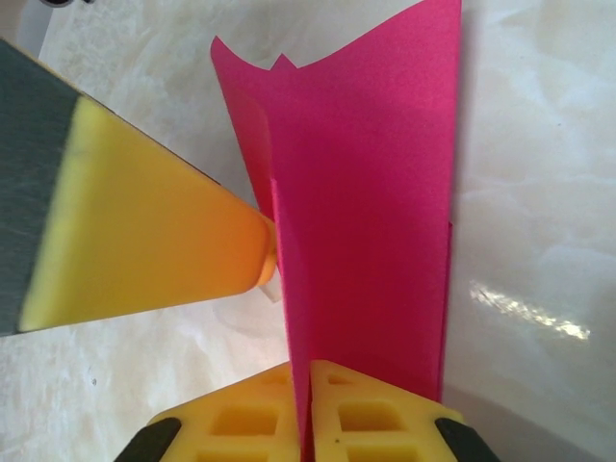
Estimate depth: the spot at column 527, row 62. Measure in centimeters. 8.3 centimeters
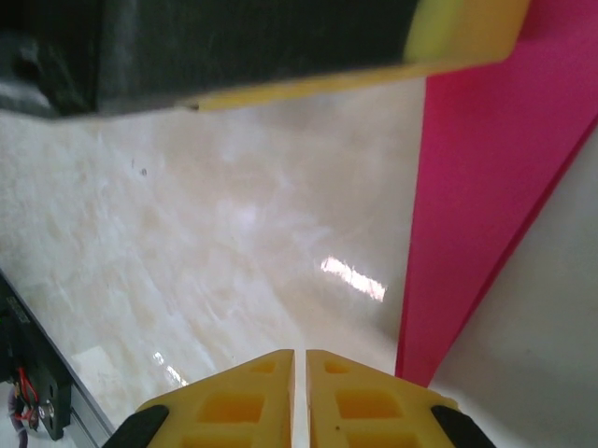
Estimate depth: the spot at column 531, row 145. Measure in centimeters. 7.5 centimeters
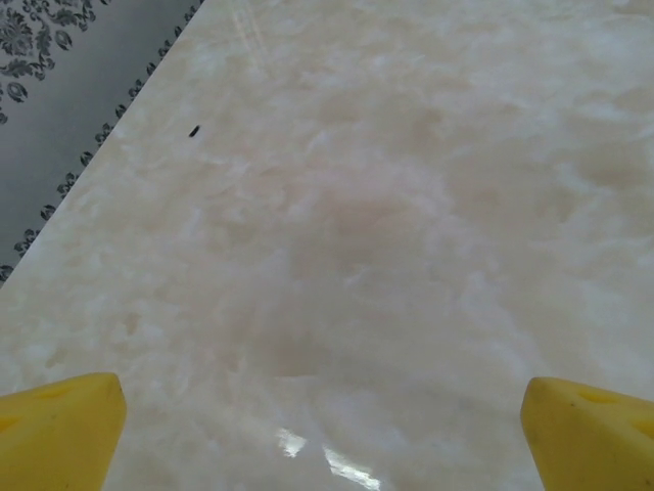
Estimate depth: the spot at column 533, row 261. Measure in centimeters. 21.1 centimeters
